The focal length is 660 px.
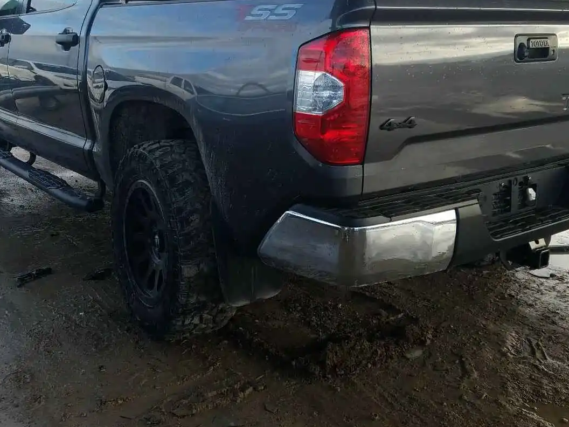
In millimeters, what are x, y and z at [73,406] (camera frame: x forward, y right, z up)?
(2656, -831, -757)

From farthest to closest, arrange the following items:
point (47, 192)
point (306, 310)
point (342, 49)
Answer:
point (47, 192), point (306, 310), point (342, 49)

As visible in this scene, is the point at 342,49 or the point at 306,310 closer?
the point at 342,49

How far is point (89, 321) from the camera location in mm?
3377

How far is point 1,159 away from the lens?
4876mm

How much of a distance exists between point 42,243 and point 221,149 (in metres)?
2.56

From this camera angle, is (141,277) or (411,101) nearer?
(411,101)

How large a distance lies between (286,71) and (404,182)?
571 millimetres

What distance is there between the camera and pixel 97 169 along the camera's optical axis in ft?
11.9

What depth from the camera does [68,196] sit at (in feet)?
12.6

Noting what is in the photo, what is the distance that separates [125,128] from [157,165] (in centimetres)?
61

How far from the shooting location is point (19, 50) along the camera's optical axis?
13.9 ft

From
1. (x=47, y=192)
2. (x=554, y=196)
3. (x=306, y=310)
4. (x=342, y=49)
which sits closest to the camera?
(x=342, y=49)

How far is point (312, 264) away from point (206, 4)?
3.73ft

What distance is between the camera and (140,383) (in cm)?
280

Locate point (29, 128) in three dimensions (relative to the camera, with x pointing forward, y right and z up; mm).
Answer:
(4333, -1668, 557)

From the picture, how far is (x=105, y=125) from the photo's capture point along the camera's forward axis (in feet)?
11.0

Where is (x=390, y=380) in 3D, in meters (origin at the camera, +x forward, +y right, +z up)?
(2.75, 0.43, -0.68)

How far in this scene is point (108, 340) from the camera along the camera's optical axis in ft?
10.4

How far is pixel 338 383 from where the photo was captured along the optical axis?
2746 mm

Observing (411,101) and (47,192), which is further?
(47,192)

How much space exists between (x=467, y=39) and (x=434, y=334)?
1428 millimetres

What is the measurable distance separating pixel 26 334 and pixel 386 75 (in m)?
2.20
